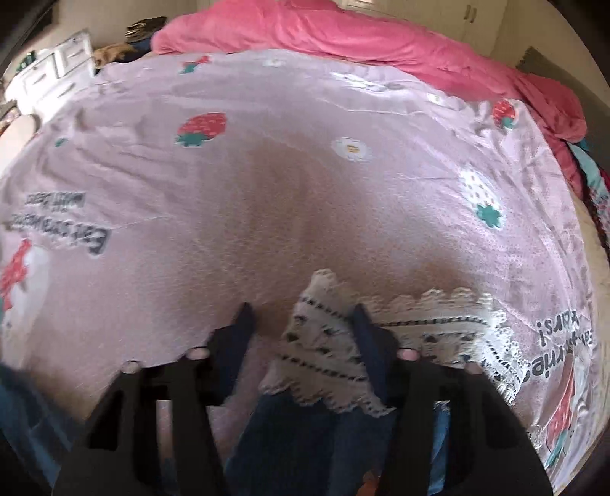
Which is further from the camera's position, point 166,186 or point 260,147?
point 260,147

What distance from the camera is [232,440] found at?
0.086 metres

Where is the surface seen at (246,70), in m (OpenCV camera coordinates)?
(-0.088, -0.281, 0.277)

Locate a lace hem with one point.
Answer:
[327,350]

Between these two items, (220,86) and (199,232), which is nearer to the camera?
(199,232)

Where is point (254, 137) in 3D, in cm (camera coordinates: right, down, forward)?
(-4.5, -10.3, 19.2)

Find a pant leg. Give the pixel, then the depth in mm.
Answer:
(305, 446), 79 mm

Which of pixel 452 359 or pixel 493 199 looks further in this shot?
pixel 493 199

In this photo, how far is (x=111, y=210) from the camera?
139mm

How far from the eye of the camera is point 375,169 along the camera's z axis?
0.184 meters

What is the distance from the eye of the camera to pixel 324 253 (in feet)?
0.463

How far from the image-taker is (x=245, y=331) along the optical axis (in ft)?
0.330

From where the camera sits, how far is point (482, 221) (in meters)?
0.171

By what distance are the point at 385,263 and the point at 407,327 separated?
0.043 metres

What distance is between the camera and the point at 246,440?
80mm

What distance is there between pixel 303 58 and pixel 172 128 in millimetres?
273

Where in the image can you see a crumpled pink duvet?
[362, 34]

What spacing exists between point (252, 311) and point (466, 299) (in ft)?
0.429

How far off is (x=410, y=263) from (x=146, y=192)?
0.202 m

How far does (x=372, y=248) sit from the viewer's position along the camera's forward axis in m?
0.146
